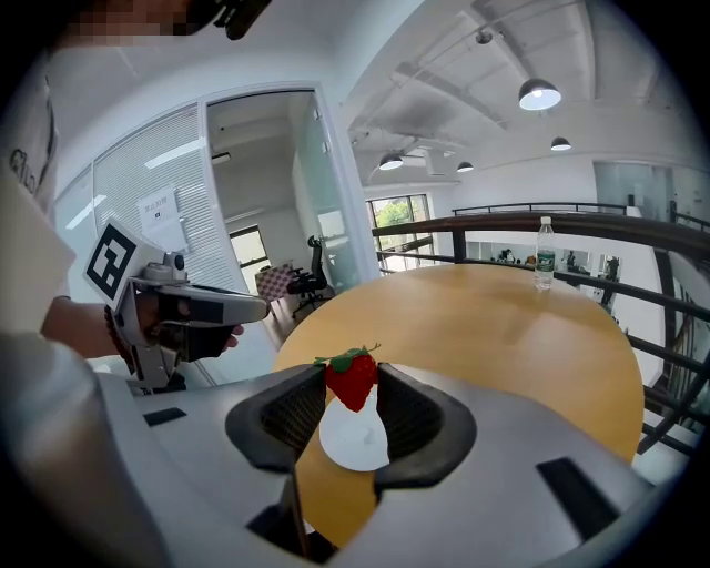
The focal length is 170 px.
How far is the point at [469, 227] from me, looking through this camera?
71.9 centimetres
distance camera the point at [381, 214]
557.0 centimetres
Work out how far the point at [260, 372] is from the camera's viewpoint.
123.6 centimetres
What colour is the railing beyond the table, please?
Dark brown or black
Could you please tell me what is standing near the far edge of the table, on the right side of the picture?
A clear plastic bottle
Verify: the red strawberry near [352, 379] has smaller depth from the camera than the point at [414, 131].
Yep
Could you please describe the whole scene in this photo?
A gripper holds a strawberry between its black jaws above a round wooden table, and a person on the left holds another gripper with a square black-and-white marker on it. The setting looks like an indoor office area with a glass-walled room, dark railings and hanging lamps.
